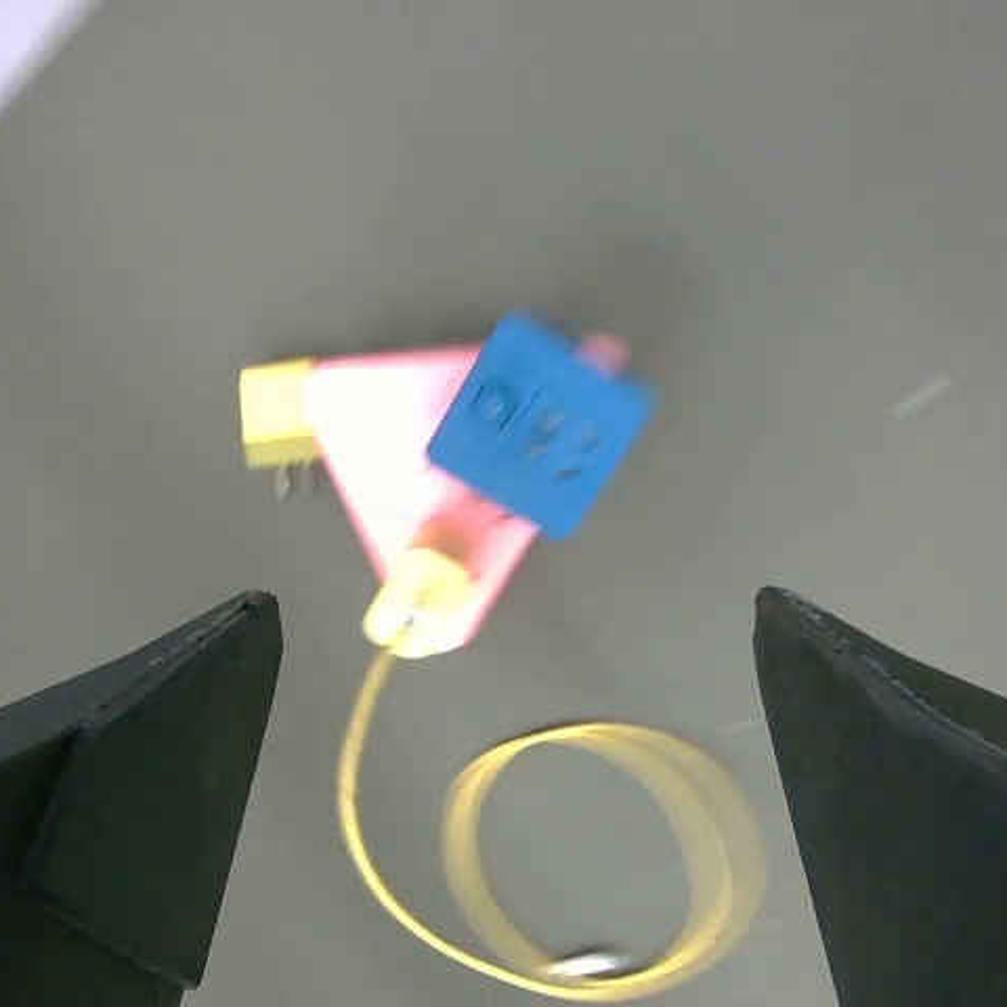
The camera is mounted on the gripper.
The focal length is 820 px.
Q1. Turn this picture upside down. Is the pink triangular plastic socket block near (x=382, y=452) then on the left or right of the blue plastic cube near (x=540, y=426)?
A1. right

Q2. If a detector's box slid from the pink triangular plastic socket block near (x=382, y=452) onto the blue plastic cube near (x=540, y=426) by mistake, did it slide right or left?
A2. right

